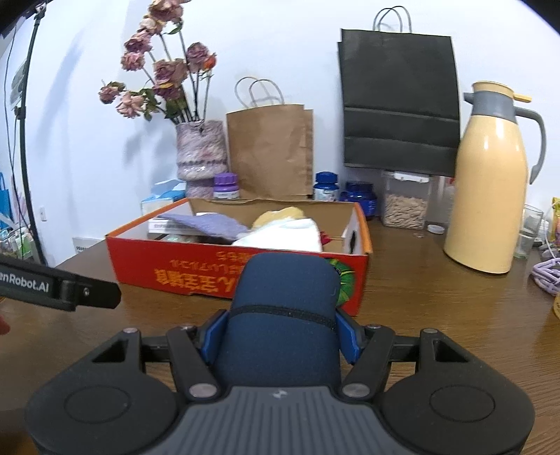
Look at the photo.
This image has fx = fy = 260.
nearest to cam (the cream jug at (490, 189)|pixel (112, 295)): Pixel (112, 295)
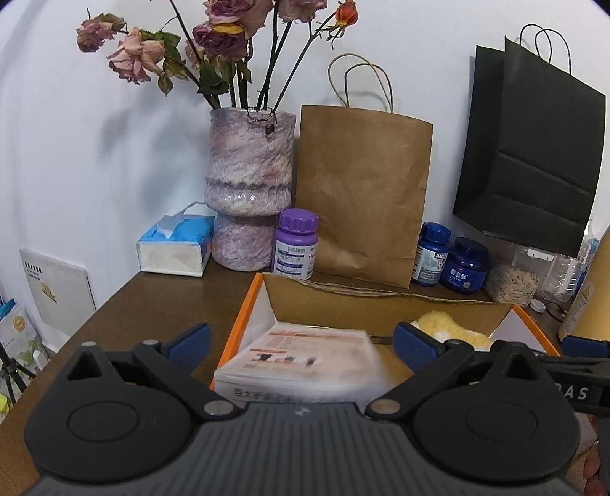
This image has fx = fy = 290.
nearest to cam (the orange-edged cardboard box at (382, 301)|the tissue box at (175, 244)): The orange-edged cardboard box
